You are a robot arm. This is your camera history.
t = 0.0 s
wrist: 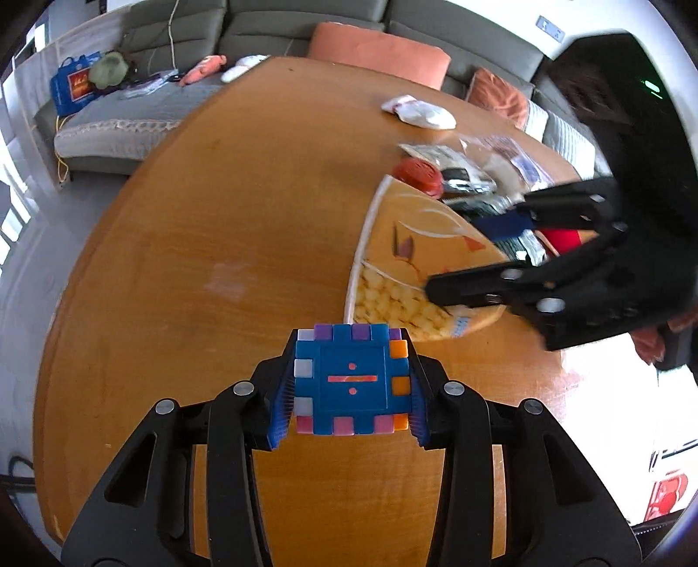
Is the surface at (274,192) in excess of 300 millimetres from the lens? no
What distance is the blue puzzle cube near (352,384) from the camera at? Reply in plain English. As far as I can tell, the blue puzzle cube near (352,384) is 80 millimetres from the camera.
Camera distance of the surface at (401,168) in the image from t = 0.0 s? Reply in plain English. The photo places the surface at (401,168) in the image from t = 0.0 s at a depth of 200 millimetres.
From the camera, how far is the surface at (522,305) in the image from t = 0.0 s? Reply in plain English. The estimated depth of the surface at (522,305) in the image from t = 0.0 s from the camera is 88 millimetres.
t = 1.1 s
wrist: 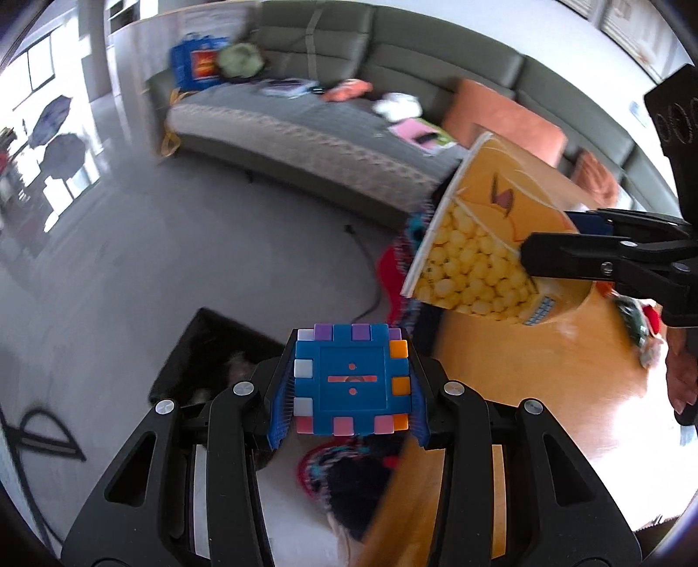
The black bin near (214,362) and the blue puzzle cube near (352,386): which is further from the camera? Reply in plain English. Between the blue puzzle cube near (352,386) and the black bin near (214,362), the one that lies farther from the camera is the black bin.
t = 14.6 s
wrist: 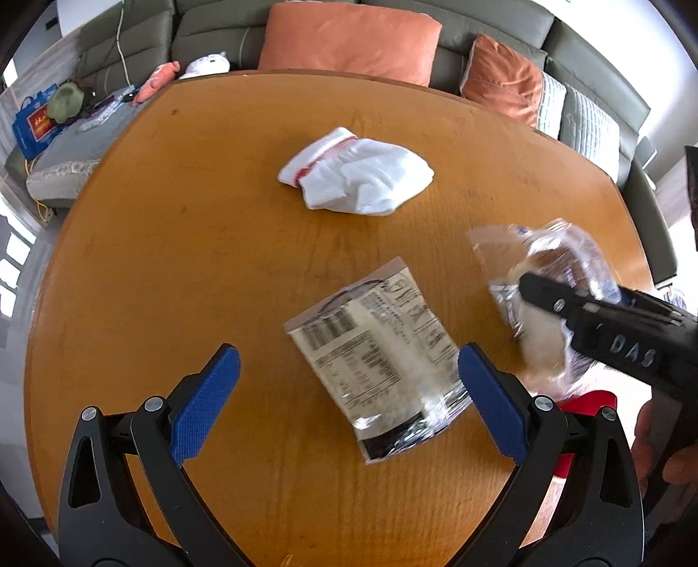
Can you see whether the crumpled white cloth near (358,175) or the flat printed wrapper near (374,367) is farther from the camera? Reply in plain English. For the crumpled white cloth near (358,175) versus the flat printed wrapper near (374,367), the deeper object is the crumpled white cloth.
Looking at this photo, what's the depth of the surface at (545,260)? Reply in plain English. The surface at (545,260) has a depth from the camera of 129 millimetres.
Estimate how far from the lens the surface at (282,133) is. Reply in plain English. Relative to the camera, the surface at (282,133) sits at a depth of 202 millimetres.
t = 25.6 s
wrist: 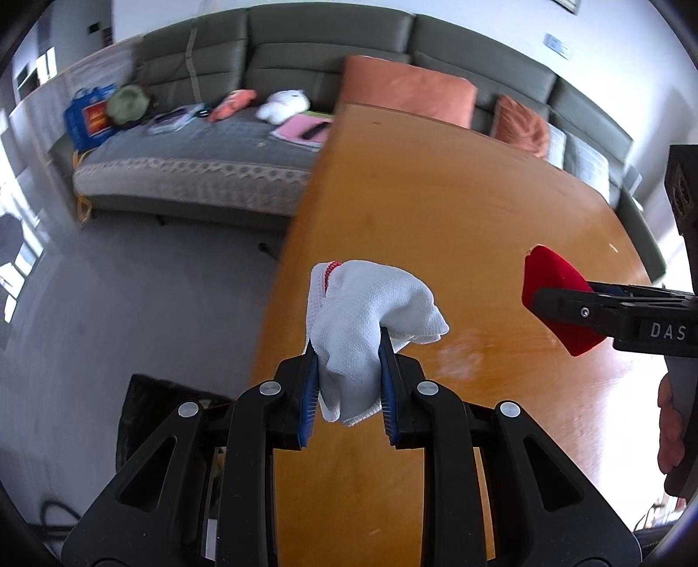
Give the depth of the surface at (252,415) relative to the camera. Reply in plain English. Looking through the camera, the surface at (252,415) is about 61 millimetres away.
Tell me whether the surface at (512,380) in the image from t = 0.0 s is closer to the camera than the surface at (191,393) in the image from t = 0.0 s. no
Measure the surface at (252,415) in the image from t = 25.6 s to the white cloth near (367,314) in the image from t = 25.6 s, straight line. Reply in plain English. The Euclidean distance from the surface at (252,415) in the image from t = 25.6 s to the white cloth near (367,314) in the image from t = 25.6 s measures 50 millimetres.
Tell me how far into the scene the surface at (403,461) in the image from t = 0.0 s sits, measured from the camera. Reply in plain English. Along the camera's viewing axis, the surface at (403,461) in the image from t = 0.0 s is 126 millimetres out.
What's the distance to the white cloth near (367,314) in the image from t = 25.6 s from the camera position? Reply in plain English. The depth of the white cloth near (367,314) in the image from t = 25.6 s is 92 millimetres.
